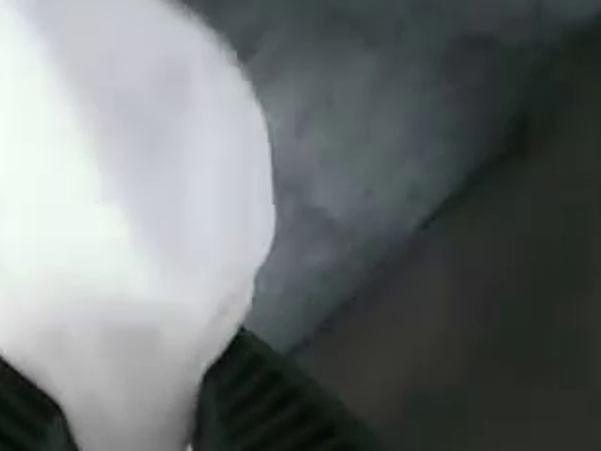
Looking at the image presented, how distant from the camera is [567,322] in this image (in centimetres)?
25.8

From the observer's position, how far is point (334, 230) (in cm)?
27.1

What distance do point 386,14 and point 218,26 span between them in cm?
4.9

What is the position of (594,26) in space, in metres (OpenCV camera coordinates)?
(0.087, -0.060, 0.268)

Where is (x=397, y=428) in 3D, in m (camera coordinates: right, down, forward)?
(0.028, 0.059, 0.262)

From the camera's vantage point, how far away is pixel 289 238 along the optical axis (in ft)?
0.882

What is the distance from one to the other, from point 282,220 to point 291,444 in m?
0.168

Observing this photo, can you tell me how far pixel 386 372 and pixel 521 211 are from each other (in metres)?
0.060

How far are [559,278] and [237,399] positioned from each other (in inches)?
6.46

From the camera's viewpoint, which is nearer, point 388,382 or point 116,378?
point 116,378

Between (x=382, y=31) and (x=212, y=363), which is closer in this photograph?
(x=212, y=363)

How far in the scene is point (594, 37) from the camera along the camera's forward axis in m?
0.269

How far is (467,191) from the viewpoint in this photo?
0.275m

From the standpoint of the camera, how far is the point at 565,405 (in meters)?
0.266

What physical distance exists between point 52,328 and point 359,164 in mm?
163

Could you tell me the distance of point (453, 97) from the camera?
266mm

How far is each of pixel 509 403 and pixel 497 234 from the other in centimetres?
5.2

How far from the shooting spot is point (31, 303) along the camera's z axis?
0.115m

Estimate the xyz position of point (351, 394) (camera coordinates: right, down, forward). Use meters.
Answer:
(0.015, 0.049, 0.262)

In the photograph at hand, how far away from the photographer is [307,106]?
0.258m
